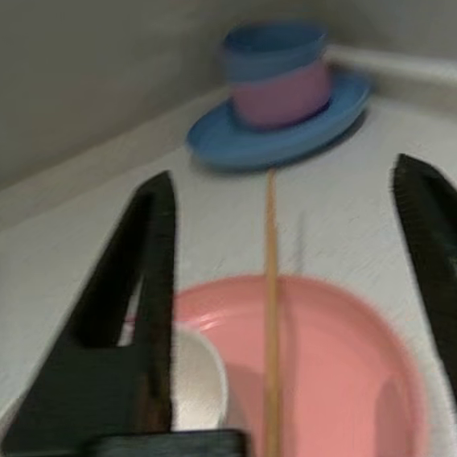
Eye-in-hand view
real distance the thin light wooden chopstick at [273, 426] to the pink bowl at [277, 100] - 31.9 centimeters
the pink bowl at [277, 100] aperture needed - 4.5 centimeters
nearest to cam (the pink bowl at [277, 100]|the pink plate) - the pink plate
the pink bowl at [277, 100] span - 9.3 centimeters
